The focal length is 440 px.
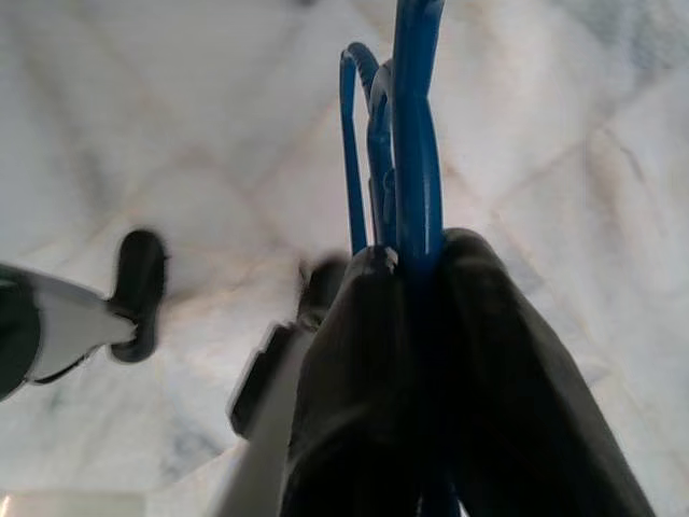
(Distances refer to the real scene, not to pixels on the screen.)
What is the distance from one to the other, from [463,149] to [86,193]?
0.536 metres

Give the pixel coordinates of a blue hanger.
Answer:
[403, 130]

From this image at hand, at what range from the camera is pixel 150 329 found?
56.2 cm

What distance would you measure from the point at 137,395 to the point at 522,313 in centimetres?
70.6

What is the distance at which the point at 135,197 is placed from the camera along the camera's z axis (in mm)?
616

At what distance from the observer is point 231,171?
2.011ft

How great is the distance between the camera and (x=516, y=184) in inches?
24.91

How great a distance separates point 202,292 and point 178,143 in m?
0.212

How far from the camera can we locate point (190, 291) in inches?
24.95

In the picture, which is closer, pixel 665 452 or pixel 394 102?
pixel 394 102

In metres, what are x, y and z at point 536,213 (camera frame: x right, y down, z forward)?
(0.282, -0.063, 0.641)

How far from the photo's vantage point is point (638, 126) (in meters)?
0.633

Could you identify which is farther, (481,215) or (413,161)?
(481,215)

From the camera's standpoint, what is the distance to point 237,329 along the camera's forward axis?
2.107 feet

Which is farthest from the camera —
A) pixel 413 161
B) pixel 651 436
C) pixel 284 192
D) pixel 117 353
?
pixel 651 436

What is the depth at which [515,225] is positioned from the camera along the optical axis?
64.1cm

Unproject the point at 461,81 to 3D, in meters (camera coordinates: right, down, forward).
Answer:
(0.163, -0.245, 0.608)

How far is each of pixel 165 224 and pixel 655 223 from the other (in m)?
0.721
